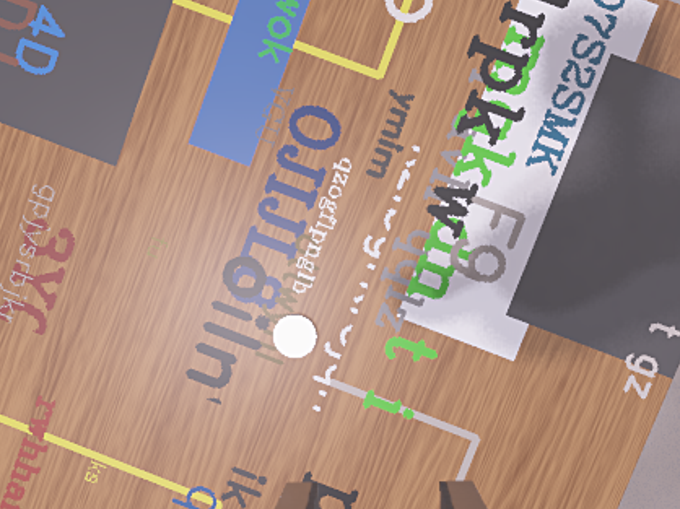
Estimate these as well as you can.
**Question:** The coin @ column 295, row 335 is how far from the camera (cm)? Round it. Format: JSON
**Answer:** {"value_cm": 26}

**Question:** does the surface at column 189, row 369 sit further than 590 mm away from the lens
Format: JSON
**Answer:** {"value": false}

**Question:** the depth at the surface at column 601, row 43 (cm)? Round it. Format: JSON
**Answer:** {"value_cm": 24}

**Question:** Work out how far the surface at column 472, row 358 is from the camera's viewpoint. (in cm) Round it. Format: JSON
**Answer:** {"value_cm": 25}

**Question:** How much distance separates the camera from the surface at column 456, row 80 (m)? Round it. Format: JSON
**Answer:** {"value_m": 0.25}

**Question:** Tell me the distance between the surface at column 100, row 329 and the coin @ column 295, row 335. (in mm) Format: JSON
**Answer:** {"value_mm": 99}

